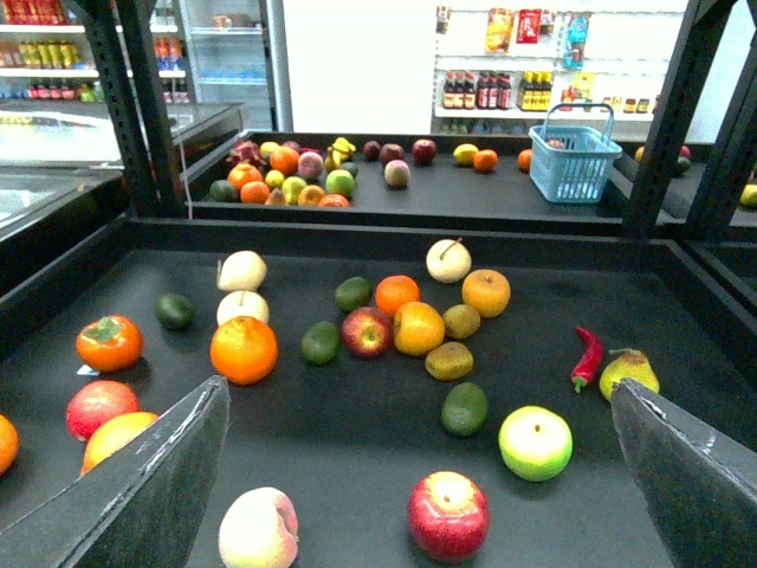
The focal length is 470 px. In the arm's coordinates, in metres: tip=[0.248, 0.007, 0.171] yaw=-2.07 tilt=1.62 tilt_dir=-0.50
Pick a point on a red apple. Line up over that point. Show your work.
Red apple: at (450, 515)
Where the gripper would land: below the image
Gap right in the image ~ 0.055 m
Gap up in the image ~ 0.221 m
Image right, in the arm's axes = (cos(yaw), sin(yaw)) = (cos(-2.07), sin(-2.07)) = (-0.479, -0.878)
Image up, in the arm's axes = (-sin(yaw), cos(yaw)) = (0.878, -0.479)
Move = gap right * image right + gap up * image up = 0.055 * (-0.479, -0.878) + 0.221 * (0.878, -0.479) = (0.168, -0.154) m
New position = tip + move = (0.248, 0.007) + (0.168, -0.154) = (0.416, -0.147) m
Distance to move = sqrt(0.168**2 + (-0.154)**2) = 0.228 m
Lined up before the move (within 0.02 m)? 0.228 >= 0.02, so no
